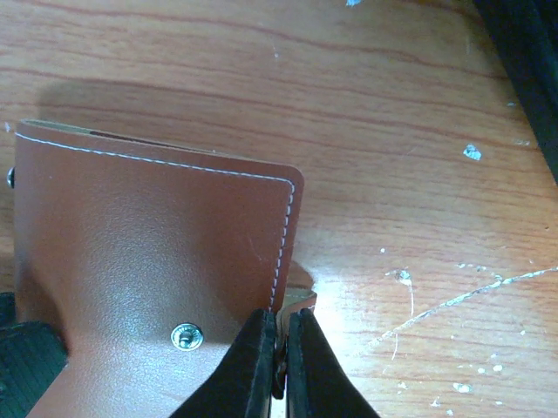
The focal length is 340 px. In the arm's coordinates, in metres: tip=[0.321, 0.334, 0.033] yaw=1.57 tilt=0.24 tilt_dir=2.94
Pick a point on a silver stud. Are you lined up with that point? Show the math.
Silver stud: pixel (187, 337)
Where the gripper would land: (281, 292)
Error right in the picture ≈ -0.029 m
Error up in the picture ≈ -0.008 m
Picture right, in the arm's axes = (cos(yaw), sin(yaw)) = (cos(1.57), sin(1.57)) = (0.001, 1.000)
Picture up, in the arm's axes = (-sin(yaw), cos(yaw)) = (-1.000, 0.001)
Move = error right × picture right + error up × picture up = -0.029 × (0.001, 1.000) + (-0.008) × (-1.000, 0.001) = (0.008, -0.029) m
New position = tip + move = (0.321, 0.334) + (0.008, -0.029) = (0.329, 0.305) m
Length of the move = √(0.008² + (-0.029)²) = 0.030 m
Lined up (within 0.02 m)? 0.030 ≥ 0.02, so no
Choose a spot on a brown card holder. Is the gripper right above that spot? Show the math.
Brown card holder: pixel (144, 237)
Where the gripper would land: (281, 292)
Error right in the picture ≈ -0.039 m
Error up in the picture ≈ 0.024 m
Picture right, in the arm's axes = (cos(yaw), sin(yaw)) = (cos(1.57), sin(1.57)) = (0.001, 1.000)
Picture up, in the arm's axes = (-sin(yaw), cos(yaw)) = (-1.000, 0.001)
Move = error right × picture right + error up × picture up = -0.039 × (0.001, 1.000) + 0.024 × (-1.000, 0.001) = (-0.024, -0.039) m
New position = tip + move = (0.321, 0.334) + (-0.024, -0.039) = (0.297, 0.295) m
Length of the move = √((-0.024)² + (-0.039)²) = 0.046 m
Lined up (within 0.02 m)? 0.046 ≥ 0.02, so no
